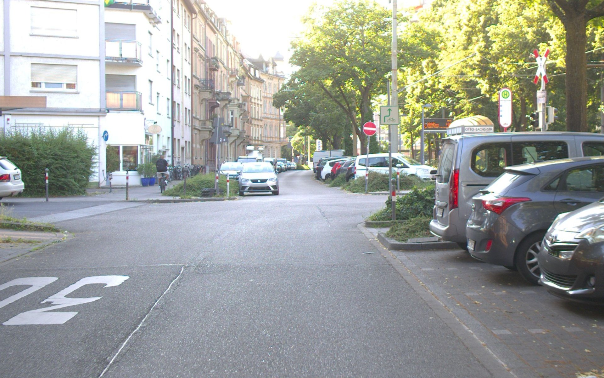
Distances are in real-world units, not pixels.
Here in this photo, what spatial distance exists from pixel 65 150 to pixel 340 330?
32504 mm

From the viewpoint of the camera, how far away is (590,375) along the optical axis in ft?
25.7

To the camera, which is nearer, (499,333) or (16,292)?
(499,333)

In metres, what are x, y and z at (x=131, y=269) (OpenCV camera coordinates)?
(-2.33, 1.16, 14.89)

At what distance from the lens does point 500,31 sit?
207ft

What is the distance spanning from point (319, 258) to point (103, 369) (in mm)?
8471

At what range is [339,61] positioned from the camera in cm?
6931

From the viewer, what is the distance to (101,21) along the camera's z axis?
190ft

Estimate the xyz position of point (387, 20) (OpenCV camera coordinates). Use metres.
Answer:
(5.41, -10.18, 66.94)

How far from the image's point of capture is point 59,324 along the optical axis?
33.6ft

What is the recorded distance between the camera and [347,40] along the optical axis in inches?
2619

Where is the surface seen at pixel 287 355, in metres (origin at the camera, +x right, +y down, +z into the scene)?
(-0.10, 1.35, 8.59)

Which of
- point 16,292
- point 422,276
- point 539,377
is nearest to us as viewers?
point 539,377

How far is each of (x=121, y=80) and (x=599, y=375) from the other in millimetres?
56812

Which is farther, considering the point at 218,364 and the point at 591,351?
the point at 591,351

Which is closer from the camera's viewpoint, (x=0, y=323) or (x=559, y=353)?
(x=559, y=353)

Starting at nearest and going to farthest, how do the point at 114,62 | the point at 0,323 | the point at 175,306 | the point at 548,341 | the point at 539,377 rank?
the point at 539,377, the point at 548,341, the point at 0,323, the point at 175,306, the point at 114,62

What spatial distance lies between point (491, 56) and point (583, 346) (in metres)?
62.3

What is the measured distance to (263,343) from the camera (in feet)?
29.7

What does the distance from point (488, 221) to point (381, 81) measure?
53.3m

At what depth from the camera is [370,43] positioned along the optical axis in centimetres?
7476

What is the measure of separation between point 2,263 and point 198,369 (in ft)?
29.1

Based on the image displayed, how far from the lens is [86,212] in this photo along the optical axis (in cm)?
2920
